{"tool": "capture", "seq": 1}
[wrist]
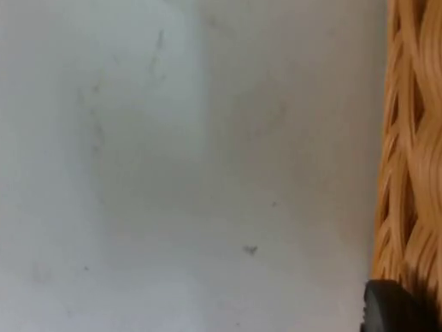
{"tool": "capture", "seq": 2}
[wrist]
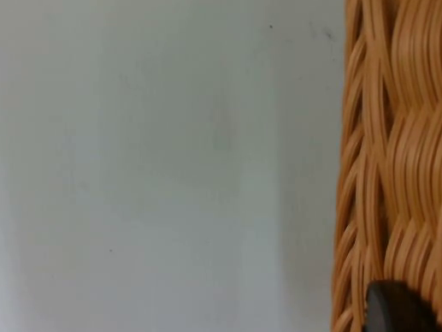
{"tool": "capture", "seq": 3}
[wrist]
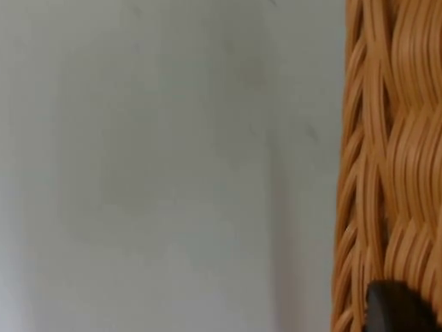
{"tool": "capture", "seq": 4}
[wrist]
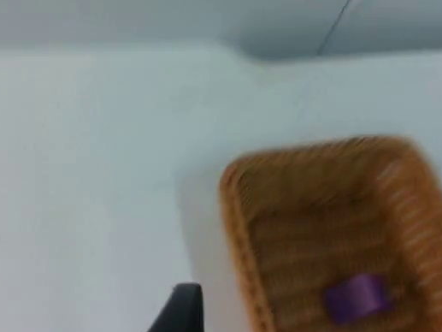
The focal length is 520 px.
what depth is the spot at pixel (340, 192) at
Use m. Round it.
Roughly 0.51 m
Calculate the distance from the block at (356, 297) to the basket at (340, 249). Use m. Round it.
Roughly 0.05 m
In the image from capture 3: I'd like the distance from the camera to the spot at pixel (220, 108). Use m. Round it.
Roughly 0.22 m
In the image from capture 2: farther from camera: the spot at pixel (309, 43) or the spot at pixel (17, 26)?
The spot at pixel (309, 43)
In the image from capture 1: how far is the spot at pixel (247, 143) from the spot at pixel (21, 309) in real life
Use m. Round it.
Roughly 0.08 m
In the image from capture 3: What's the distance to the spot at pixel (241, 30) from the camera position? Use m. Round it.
Roughly 0.23 m
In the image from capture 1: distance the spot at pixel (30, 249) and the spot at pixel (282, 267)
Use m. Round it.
Roughly 0.07 m
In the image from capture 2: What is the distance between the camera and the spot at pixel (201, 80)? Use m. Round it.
Roughly 0.25 m
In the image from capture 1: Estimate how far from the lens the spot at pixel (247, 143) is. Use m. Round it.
Roughly 0.15 m
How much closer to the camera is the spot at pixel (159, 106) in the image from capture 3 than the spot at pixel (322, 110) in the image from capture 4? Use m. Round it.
0.35 m
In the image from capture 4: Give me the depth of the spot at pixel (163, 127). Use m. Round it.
Roughly 0.51 m
